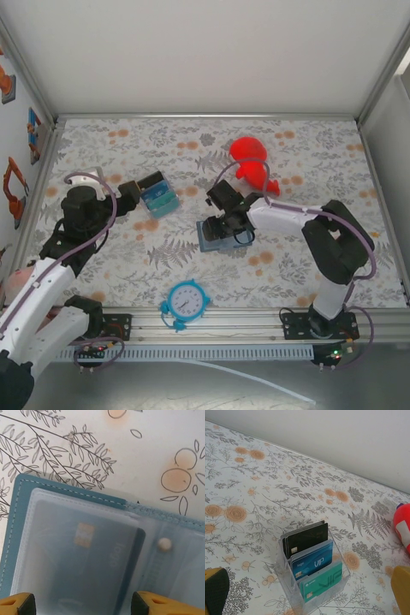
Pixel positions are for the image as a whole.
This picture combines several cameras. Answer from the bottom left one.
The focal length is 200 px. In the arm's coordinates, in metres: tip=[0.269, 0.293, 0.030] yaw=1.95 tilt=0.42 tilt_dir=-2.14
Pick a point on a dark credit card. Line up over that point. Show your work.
Dark credit card: pixel (86, 560)
Going straight down, the gripper lands at: (89, 592)
Gap right in the image: about -0.001 m
Gap up in the image: about 0.017 m
Image right, in the arm's axes = (cos(yaw), sin(yaw)) = (cos(1.95), sin(1.95)) = (-0.370, 0.929)
Image up, in the arm's axes = (-sin(yaw), cos(yaw)) = (-0.929, -0.370)
Move = gap right * image right + gap up * image up = -0.001 * (-0.370, 0.929) + 0.017 * (-0.929, -0.370) = (-0.015, -0.007) m
New position = tip + move = (0.269, 0.293) + (-0.015, -0.007) = (0.254, 0.286) m
Length of the move = sqrt((-0.015)^2 + (-0.007)^2) = 0.017 m
Already lined up (within 0.02 m)? 0.017 < 0.02, so yes
